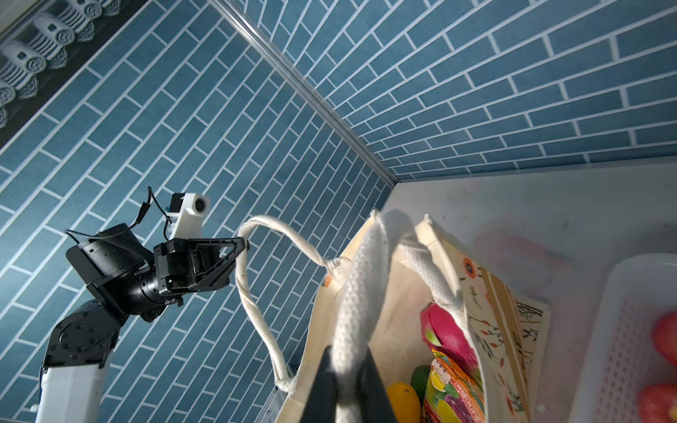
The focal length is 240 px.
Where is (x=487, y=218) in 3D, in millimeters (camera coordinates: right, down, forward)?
(339, -6, 562)

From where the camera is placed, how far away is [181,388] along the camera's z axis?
662 millimetres

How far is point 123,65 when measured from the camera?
0.56 meters

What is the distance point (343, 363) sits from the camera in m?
0.07

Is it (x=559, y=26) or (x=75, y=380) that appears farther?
(x=559, y=26)

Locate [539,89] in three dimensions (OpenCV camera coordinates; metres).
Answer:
(0.344, -0.219, 0.420)

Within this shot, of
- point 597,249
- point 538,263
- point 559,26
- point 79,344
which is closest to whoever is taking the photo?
point 79,344

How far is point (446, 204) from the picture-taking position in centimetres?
68.1

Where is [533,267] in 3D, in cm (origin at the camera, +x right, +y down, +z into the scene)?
(35.0, 8.0, 44.1)

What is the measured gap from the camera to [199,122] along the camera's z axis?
0.64 metres

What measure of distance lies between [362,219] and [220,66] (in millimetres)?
632

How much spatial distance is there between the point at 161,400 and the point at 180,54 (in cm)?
85.5

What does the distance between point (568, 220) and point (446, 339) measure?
34.2cm

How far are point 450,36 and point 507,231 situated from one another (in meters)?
0.38

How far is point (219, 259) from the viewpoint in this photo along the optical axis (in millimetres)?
334

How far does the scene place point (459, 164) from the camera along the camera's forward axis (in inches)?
27.36

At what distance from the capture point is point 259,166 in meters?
0.72

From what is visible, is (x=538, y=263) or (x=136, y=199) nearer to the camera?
(x=538, y=263)

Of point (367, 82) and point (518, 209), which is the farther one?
point (367, 82)

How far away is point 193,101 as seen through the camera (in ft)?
2.07

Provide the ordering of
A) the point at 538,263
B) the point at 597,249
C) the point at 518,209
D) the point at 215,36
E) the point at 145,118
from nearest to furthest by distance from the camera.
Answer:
the point at 597,249 → the point at 538,263 → the point at 518,209 → the point at 145,118 → the point at 215,36

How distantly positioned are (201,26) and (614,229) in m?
0.98

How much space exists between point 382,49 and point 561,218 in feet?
1.57
